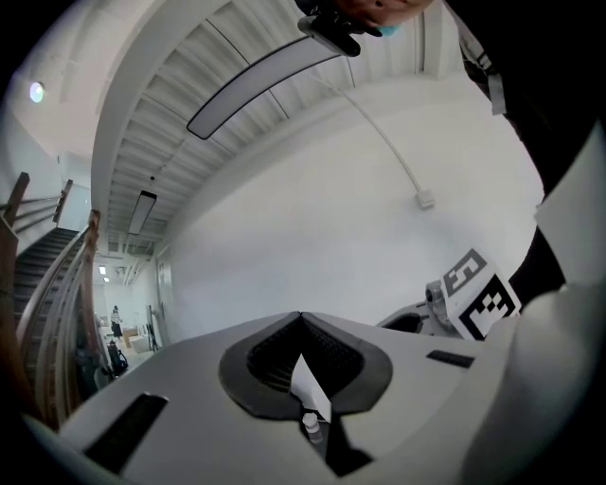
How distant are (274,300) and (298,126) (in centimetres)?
145.3

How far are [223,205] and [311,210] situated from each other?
95.4cm

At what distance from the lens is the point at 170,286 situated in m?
1.765

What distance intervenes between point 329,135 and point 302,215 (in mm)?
665

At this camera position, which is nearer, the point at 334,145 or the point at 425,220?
the point at 425,220

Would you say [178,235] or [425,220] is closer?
[425,220]

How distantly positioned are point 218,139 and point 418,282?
197.8 cm

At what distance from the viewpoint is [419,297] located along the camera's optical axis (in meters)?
0.587

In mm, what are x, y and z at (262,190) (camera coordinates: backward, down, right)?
(-1119, -424, -312)

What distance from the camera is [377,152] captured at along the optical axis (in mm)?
771

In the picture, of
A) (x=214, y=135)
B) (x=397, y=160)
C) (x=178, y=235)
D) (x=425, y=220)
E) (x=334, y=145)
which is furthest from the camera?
(x=178, y=235)

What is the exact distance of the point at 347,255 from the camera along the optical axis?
30.86 inches

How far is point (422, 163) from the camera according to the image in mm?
643

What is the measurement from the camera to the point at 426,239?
0.612 metres

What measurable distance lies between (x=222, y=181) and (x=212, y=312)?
4.563 feet

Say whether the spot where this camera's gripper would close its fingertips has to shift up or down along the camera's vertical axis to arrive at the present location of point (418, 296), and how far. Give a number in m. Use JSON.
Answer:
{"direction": "down", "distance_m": 0.229}

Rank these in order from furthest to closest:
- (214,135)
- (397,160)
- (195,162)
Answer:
(195,162)
(214,135)
(397,160)

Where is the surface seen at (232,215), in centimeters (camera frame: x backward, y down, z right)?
(-124.0, -24.9, -63.1)

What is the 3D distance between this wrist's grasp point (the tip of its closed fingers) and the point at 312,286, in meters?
0.766

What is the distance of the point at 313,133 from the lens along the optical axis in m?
0.991

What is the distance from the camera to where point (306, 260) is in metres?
0.882

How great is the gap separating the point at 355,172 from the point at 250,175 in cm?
91.9

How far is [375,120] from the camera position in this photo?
0.790 metres

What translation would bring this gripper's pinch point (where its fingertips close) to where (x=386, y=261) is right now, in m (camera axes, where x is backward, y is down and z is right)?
(-0.579, 0.050, 0.448)

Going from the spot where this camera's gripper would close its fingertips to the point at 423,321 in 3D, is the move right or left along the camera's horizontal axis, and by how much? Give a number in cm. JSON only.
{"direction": "right", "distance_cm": 15.9}

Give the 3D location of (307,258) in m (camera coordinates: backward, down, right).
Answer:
(-0.882, 0.098, 0.041)
